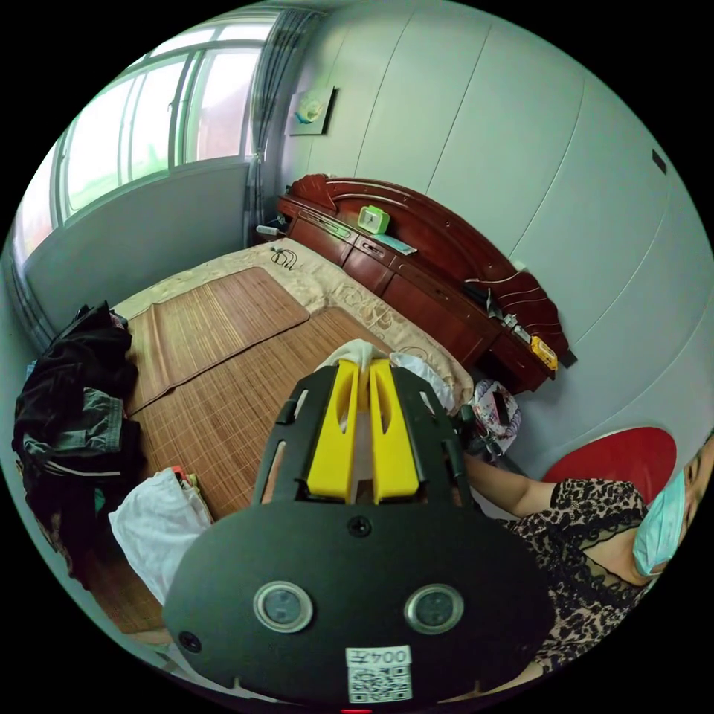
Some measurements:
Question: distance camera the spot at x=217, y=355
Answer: The distance from the camera to the spot at x=217, y=355 is 0.770 m.

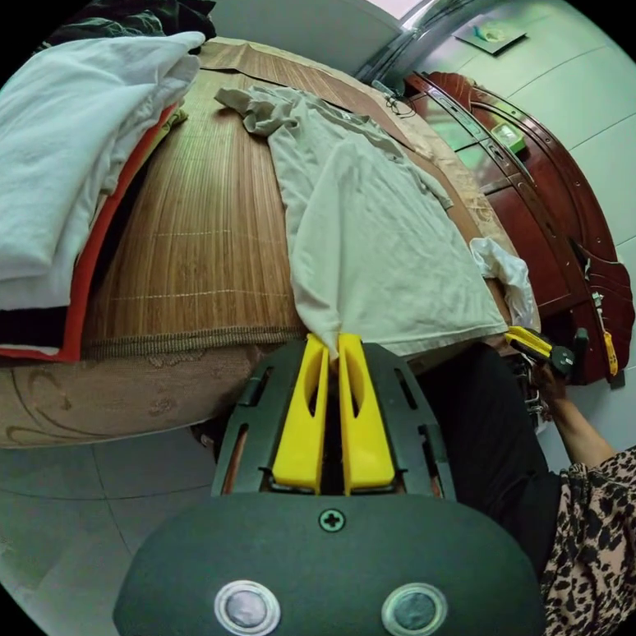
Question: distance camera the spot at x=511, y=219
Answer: The distance from the camera to the spot at x=511, y=219 is 0.775 m.

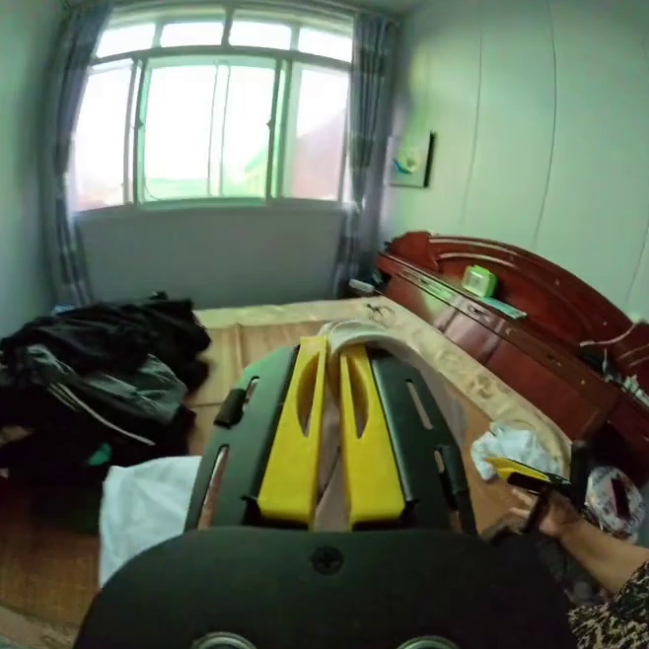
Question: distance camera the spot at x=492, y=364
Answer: The distance from the camera to the spot at x=492, y=364 is 1.223 m.

